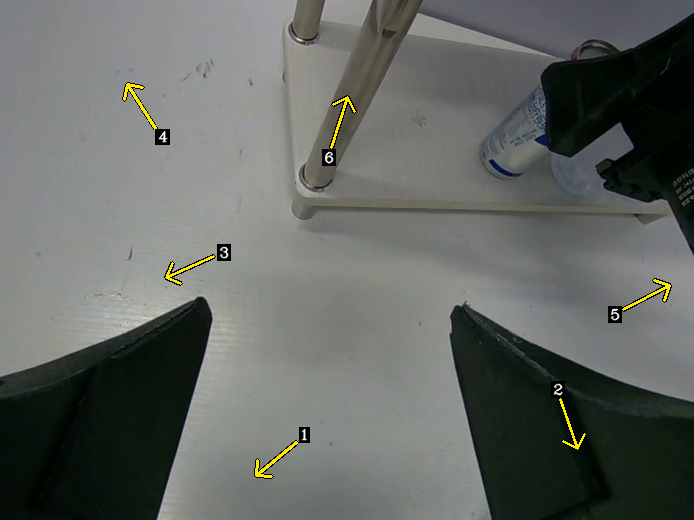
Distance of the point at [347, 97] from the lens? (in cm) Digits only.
26
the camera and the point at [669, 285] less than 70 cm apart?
Yes.
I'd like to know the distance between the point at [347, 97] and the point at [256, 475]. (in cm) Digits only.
30
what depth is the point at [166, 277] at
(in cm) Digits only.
37
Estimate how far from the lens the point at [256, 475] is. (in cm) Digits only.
34
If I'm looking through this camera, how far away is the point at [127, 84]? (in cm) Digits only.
41
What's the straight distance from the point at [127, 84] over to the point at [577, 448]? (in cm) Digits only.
47
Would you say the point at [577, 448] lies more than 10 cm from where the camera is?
No.
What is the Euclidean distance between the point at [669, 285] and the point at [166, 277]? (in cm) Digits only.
60
